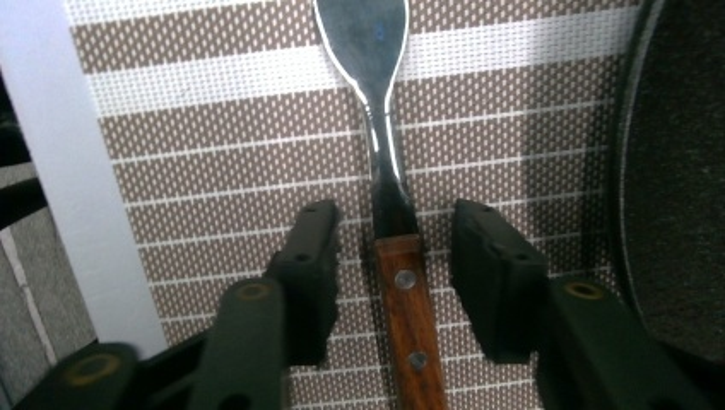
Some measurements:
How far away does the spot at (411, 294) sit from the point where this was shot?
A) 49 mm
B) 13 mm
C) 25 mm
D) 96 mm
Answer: D) 96 mm
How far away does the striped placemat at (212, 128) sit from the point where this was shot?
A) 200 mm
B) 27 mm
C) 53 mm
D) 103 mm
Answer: D) 103 mm
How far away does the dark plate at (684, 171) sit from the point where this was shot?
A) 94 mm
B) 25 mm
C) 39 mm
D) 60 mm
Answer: A) 94 mm
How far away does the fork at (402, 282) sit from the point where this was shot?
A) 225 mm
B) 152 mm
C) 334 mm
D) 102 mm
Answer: D) 102 mm
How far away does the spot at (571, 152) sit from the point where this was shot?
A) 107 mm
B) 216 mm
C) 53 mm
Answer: A) 107 mm
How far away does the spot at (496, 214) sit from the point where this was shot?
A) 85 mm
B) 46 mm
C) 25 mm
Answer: A) 85 mm
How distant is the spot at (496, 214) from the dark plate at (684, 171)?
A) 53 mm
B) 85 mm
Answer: A) 53 mm
